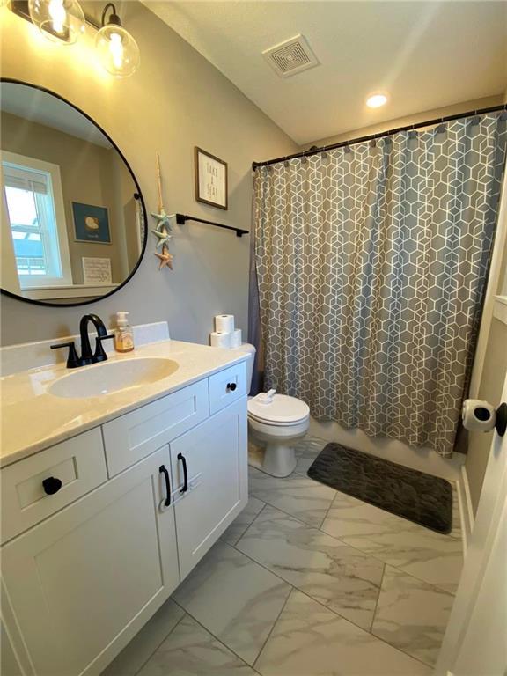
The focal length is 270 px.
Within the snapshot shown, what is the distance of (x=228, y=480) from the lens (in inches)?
47.5

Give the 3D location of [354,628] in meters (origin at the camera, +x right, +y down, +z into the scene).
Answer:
(0.36, 1.05, 0.99)

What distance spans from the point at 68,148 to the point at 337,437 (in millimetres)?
2246

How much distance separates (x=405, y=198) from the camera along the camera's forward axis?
1599 mm

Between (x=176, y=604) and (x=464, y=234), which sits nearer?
(x=176, y=604)

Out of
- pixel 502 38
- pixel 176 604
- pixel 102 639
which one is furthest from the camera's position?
pixel 502 38

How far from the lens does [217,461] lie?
1.12m

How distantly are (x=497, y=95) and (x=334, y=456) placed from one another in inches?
101

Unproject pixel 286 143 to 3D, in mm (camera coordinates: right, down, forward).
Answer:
(272, -1606, 2264)

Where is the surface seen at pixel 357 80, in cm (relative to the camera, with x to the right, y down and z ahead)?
(61, -152, 162)

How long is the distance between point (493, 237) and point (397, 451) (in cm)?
140

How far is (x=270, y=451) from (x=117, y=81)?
6.64 feet

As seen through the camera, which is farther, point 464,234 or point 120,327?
point 464,234

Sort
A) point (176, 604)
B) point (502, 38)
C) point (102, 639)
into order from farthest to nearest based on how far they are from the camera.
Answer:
1. point (502, 38)
2. point (176, 604)
3. point (102, 639)

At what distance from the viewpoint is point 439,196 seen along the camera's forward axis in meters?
1.51

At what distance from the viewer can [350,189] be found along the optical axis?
1.75 metres

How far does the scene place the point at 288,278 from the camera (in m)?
2.04

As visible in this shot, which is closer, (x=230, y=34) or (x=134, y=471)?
(x=134, y=471)

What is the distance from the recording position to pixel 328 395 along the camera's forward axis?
2041 mm

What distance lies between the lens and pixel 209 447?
42.1 inches

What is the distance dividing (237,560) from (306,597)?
0.32m

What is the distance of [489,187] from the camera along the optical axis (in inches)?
54.9

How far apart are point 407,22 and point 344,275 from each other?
119 centimetres
